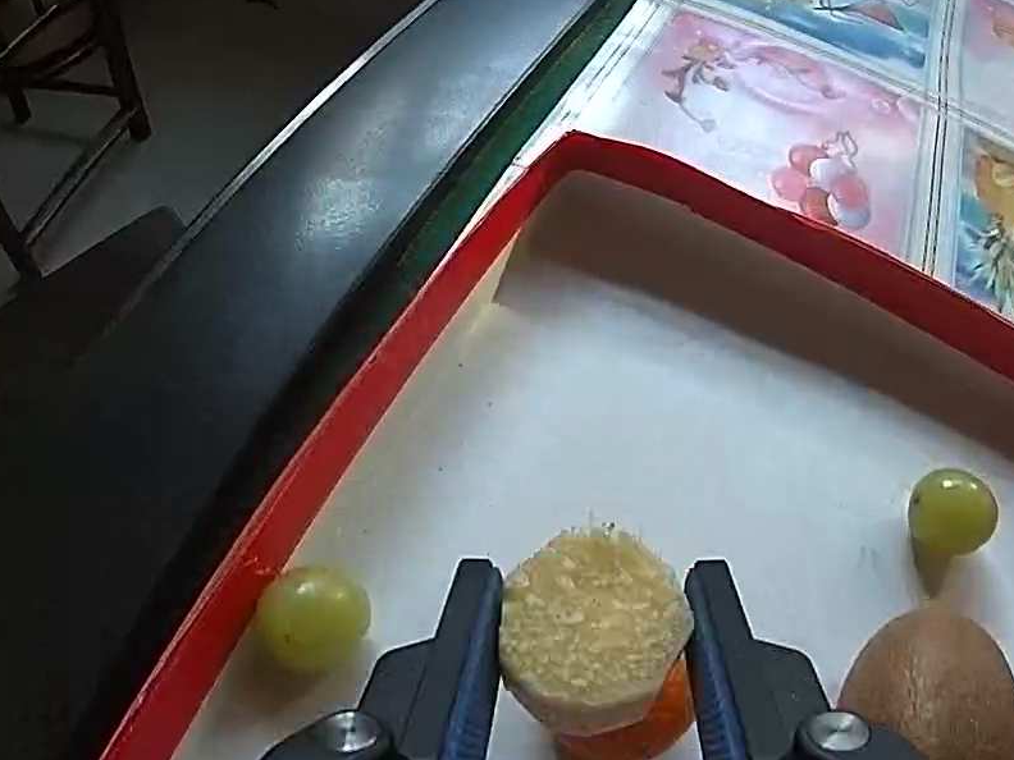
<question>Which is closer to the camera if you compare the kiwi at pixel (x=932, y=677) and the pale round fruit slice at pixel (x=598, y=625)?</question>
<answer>the pale round fruit slice</answer>
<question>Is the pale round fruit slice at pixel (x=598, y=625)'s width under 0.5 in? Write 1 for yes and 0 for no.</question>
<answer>0</answer>
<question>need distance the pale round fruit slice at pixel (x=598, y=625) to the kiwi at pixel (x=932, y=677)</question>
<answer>3 in</answer>
